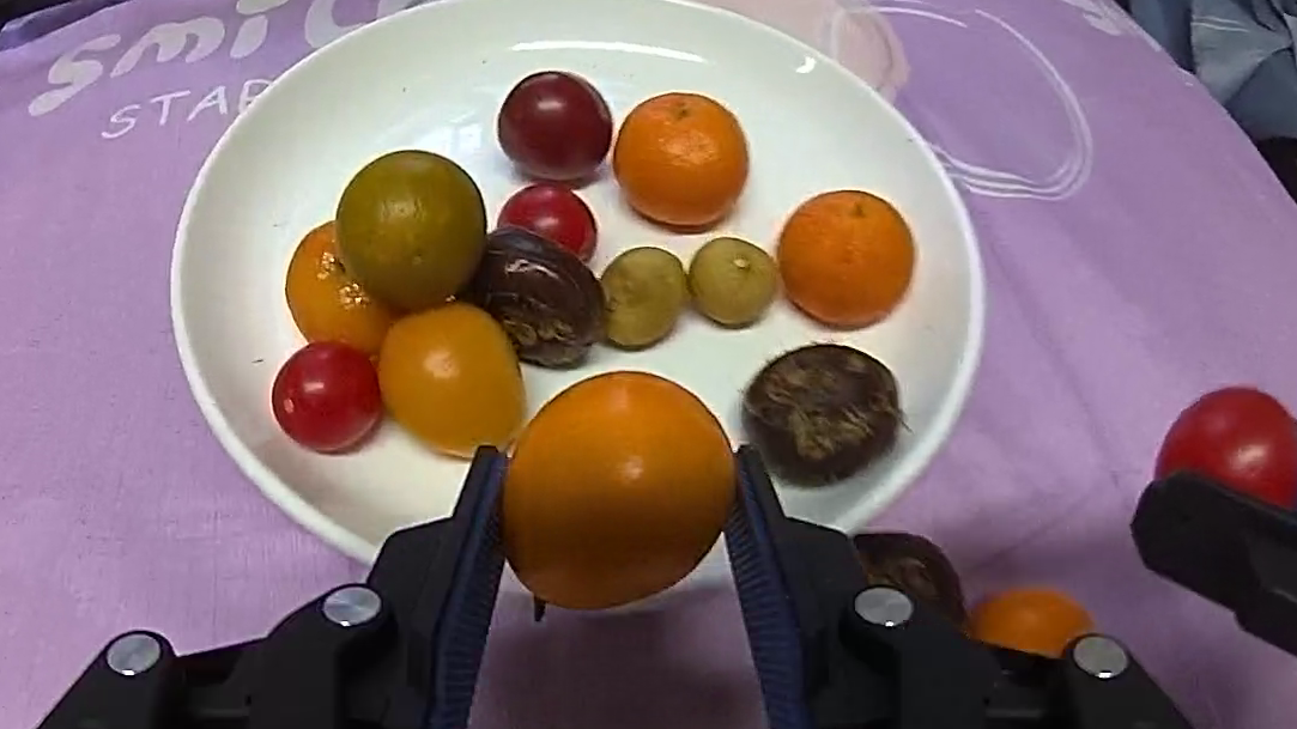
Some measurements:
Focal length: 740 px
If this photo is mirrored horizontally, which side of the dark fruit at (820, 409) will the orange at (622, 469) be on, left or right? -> Right
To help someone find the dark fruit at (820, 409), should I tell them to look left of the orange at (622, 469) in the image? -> No
